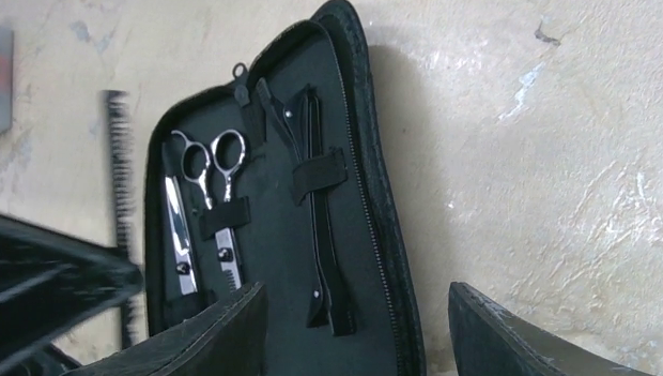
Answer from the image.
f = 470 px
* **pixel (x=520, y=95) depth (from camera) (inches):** 8.1
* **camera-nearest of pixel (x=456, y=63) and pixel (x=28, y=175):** pixel (x=456, y=63)
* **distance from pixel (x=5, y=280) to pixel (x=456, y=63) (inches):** 8.1
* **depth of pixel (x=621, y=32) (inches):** 7.3
